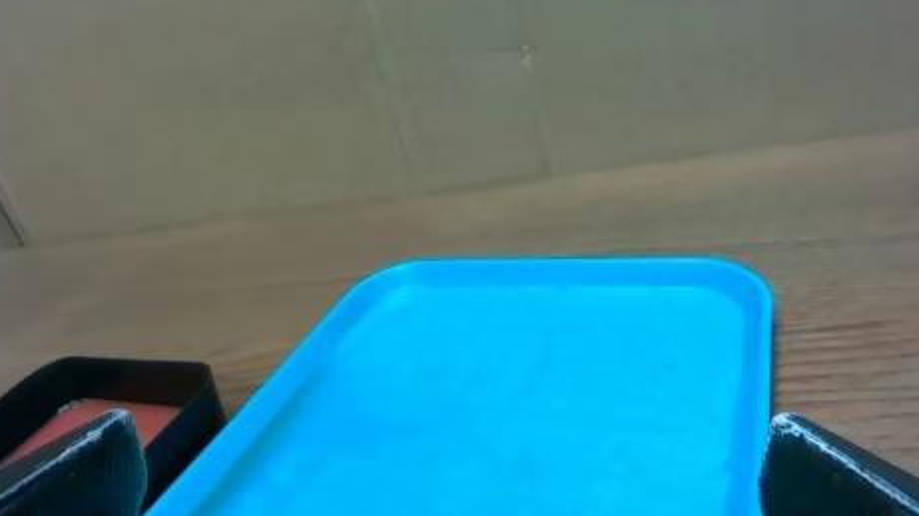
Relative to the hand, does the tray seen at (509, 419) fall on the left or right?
right
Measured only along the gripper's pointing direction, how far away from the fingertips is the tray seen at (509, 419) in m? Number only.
0.203
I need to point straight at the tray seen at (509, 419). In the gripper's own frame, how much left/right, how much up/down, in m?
right by 0.032, then down by 0.180
